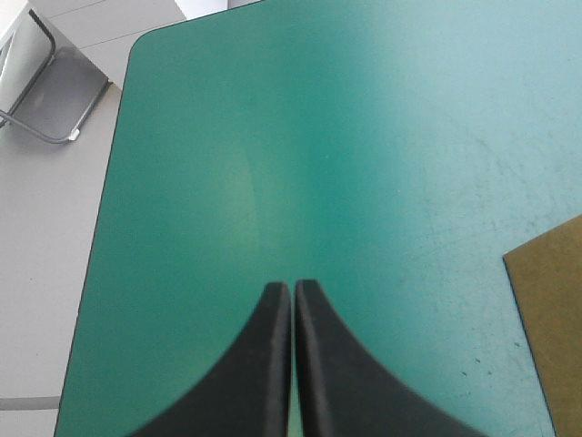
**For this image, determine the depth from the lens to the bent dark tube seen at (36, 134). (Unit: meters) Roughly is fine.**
About 1.61 meters.

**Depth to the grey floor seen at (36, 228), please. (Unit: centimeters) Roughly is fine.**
Its depth is about 148 centimeters.

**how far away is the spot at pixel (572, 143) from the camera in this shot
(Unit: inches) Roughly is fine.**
Close to 14 inches.

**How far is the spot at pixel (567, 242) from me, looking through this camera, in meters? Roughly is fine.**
The camera is 0.33 meters from the spot at pixel (567, 242).

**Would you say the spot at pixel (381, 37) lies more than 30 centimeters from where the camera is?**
yes

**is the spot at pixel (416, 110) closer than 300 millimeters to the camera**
no

